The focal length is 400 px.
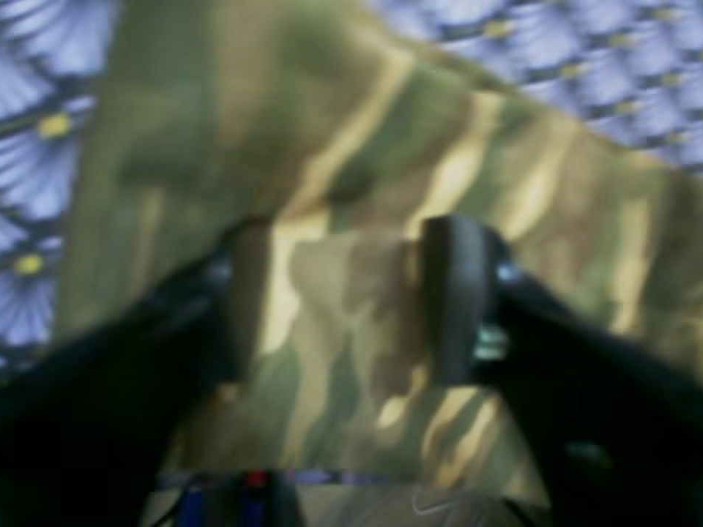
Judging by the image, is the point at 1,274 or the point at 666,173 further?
the point at 666,173

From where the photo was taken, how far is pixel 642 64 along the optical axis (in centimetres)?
15.5

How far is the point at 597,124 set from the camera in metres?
0.153

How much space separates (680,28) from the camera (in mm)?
156

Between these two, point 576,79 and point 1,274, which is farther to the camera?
point 576,79

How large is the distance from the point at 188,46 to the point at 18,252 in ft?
0.236

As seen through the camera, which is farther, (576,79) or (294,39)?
(576,79)

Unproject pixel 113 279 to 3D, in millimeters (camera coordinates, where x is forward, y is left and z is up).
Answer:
(106, 64, -4)

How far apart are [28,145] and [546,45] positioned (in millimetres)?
162

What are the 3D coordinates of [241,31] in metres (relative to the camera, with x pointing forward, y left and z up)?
(0.103, 0.029, 0.060)

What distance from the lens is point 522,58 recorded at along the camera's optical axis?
13.7cm

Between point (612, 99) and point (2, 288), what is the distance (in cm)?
21.4

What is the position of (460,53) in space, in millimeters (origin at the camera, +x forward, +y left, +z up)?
(127, -35, 67)

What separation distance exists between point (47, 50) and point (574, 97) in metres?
0.165

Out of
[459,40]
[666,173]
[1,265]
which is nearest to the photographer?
[1,265]

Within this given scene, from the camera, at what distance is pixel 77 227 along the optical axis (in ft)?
0.353

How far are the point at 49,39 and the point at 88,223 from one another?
0.045 metres

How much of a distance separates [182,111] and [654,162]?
18.6 cm

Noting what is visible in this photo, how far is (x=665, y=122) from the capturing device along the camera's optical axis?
0.166 metres

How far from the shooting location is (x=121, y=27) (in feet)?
0.328

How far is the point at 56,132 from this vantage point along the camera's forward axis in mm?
102

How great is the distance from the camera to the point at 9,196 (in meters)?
0.102

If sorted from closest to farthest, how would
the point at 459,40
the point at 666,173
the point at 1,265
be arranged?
the point at 1,265 → the point at 459,40 → the point at 666,173
